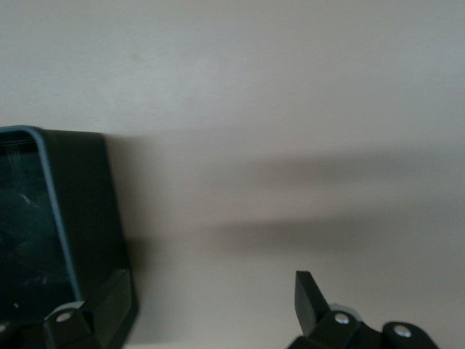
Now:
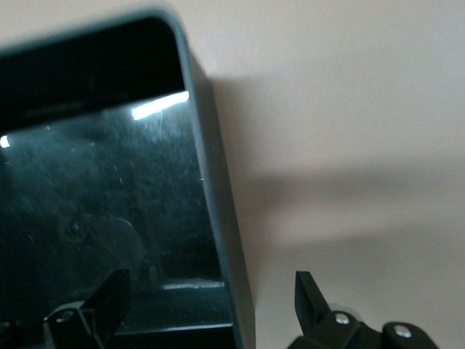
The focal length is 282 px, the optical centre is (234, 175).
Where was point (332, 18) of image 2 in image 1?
[193, 103]
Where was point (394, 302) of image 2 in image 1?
[236, 308]
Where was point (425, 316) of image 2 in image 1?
[256, 318]
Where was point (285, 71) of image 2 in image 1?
[159, 138]
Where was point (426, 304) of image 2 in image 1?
[257, 309]
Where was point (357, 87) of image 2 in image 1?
[210, 155]
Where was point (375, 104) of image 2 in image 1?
[223, 168]
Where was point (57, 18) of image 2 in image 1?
out of view
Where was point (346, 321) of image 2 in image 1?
on the gripper
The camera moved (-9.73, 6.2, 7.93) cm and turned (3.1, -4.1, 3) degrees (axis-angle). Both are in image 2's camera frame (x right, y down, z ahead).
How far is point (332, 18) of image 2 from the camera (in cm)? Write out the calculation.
Match in image 1: (193, 103)
Lens distortion: small
Without the rotation = (193, 103) rotated by (-3.1, 4.1, -3) degrees = (211, 121)
Shift in x = 211 - 332 = -121 px
Pixels from centre = 211 - 234 = -23 px
Depth = (focal length · move right - pixels from centre · move ahead) / shift = (282 · (-9.73) - (-23) · 7.93) / (-121) = (-2743.86 - (-182.39)) / (-121) = -2561.47 / (-121) = 21.2 cm
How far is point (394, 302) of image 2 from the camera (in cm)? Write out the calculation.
Match in image 1: (236, 308)
Lens distortion: small
Without the rotation = (236, 308) rotated by (-3.1, 4.1, -3) degrees = (264, 327)
Shift in x = 264 - 394 = -130 px
Pixels from centre = 264 - 234 = 30 px
Depth = (focal length · move right - pixels from centre · move ahead) / shift = (282 · (-9.73) - 30 · 7.93) / (-130) = (-2743.86 - 237.9) / (-130) = -2981.76 / (-130) = 22.9 cm
